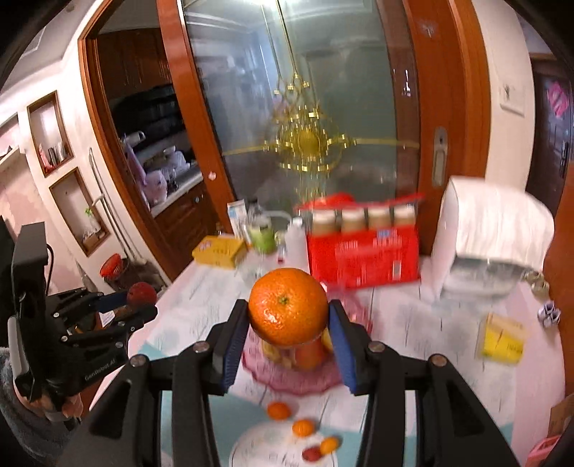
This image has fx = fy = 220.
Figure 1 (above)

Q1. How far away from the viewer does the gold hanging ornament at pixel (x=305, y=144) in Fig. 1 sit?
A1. 552 millimeters.

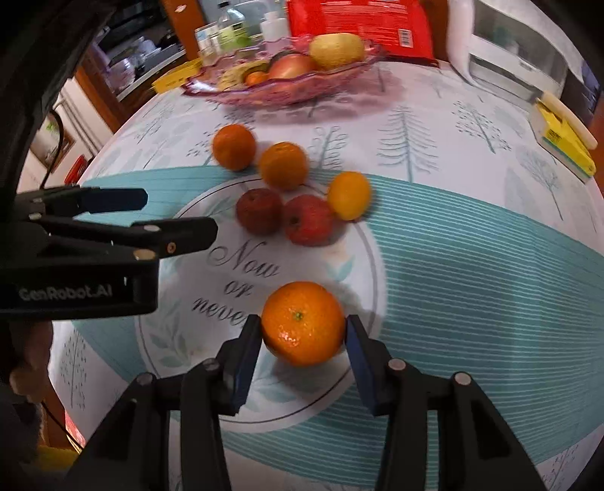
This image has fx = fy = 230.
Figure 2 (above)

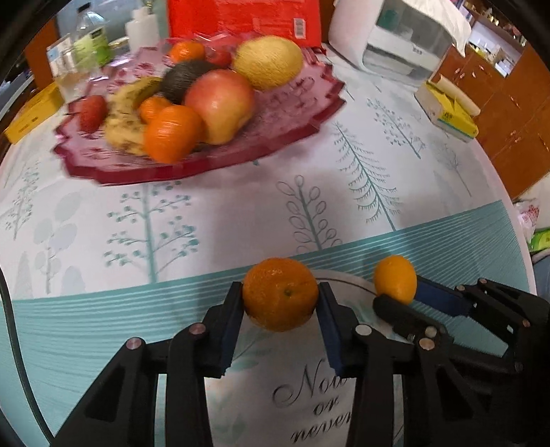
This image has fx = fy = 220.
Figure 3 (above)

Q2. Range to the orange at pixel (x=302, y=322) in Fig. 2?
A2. 101 millimeters.

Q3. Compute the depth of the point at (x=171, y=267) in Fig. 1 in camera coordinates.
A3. 1391 millimeters.

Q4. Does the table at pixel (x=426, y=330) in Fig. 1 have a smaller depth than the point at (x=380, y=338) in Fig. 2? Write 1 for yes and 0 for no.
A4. 0

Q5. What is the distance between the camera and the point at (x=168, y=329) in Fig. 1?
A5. 543 millimeters.

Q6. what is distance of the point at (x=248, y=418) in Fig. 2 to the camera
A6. 118 millimeters.

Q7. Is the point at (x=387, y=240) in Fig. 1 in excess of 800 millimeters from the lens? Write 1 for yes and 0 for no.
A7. 0

